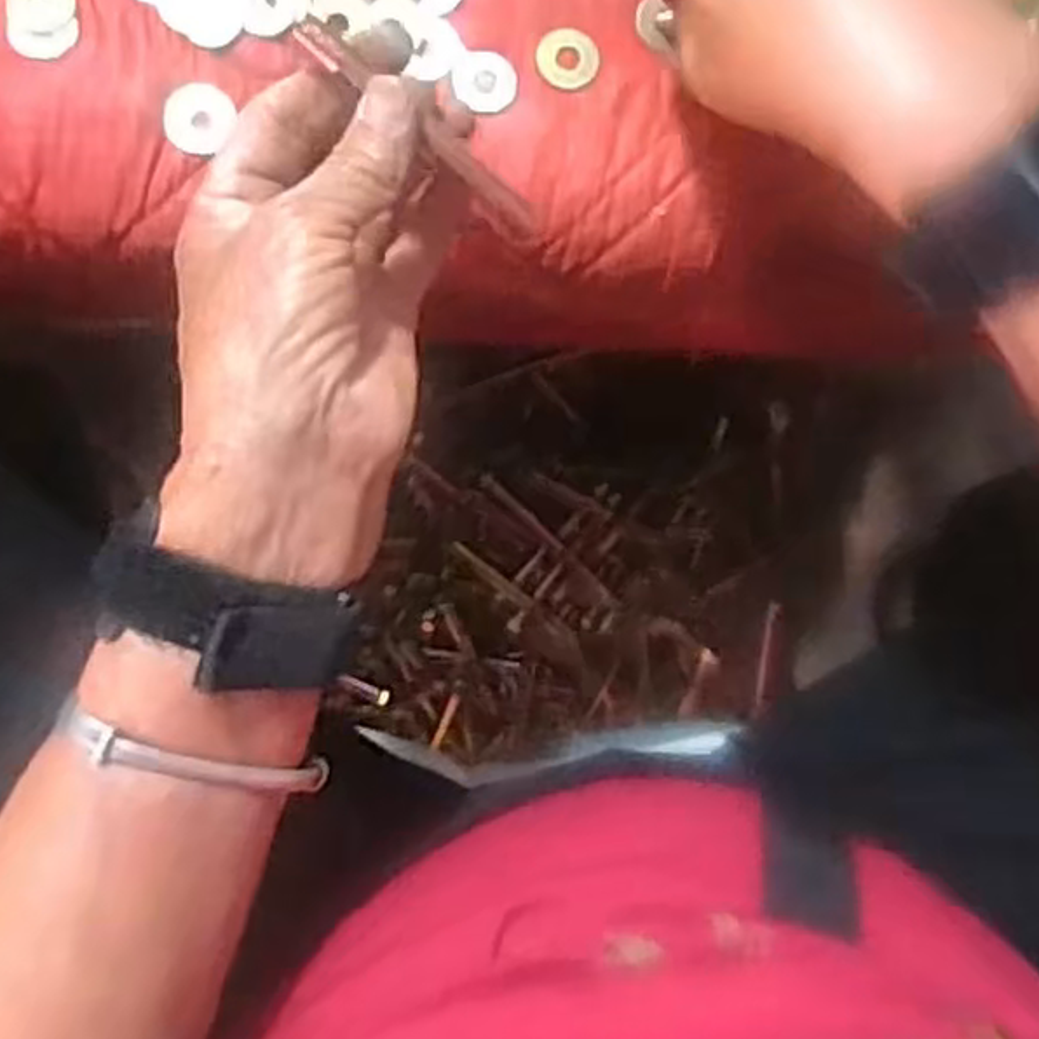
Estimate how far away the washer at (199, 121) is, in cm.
39.4
